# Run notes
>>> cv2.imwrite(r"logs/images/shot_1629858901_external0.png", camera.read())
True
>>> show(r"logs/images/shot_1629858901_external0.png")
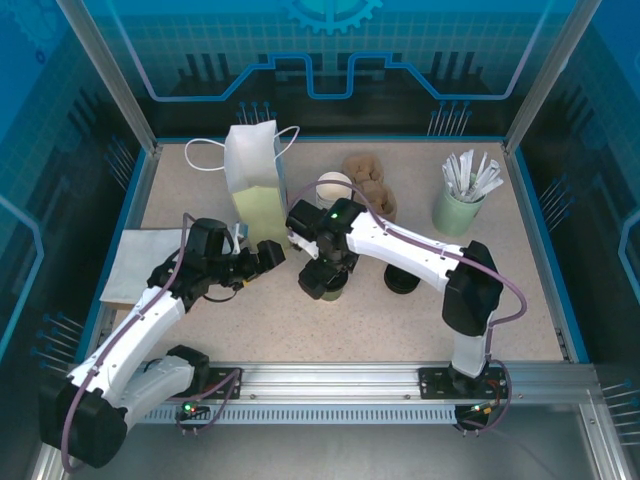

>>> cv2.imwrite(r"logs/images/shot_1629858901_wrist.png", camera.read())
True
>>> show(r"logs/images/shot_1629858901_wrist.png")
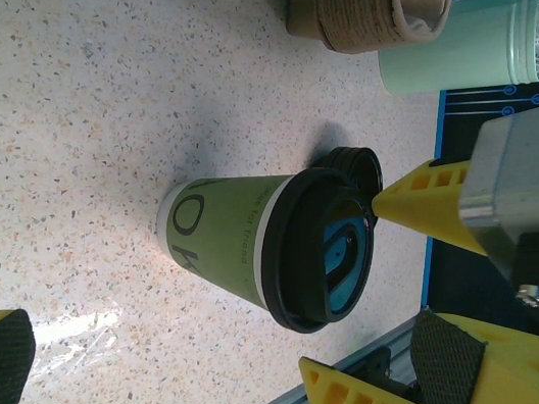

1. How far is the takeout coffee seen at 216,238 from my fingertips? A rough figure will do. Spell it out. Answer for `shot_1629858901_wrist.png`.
Five inches
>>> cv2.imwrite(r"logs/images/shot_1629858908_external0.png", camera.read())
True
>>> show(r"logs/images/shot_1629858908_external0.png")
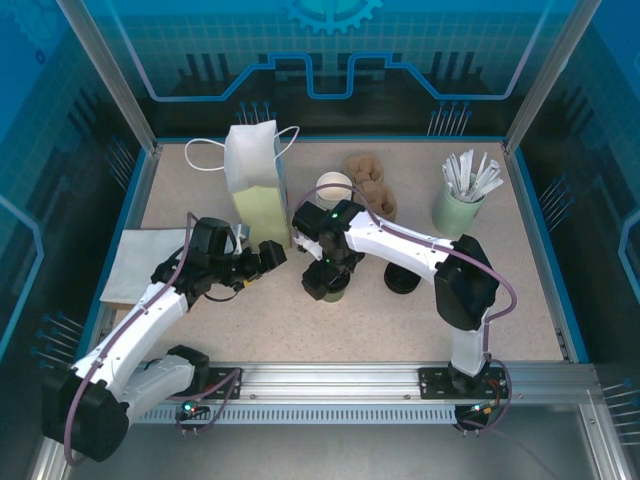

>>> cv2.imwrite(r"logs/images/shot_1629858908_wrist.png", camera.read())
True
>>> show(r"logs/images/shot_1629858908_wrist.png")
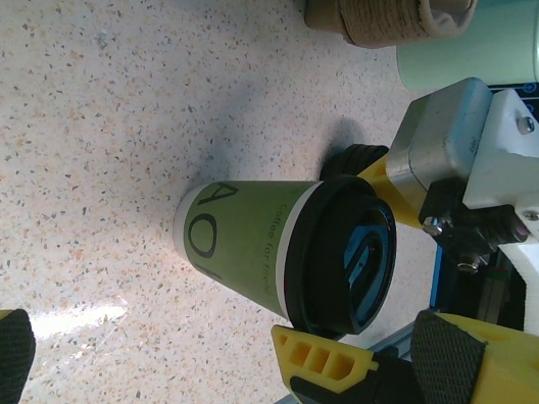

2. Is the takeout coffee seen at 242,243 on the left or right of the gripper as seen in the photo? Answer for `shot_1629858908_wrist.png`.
Right
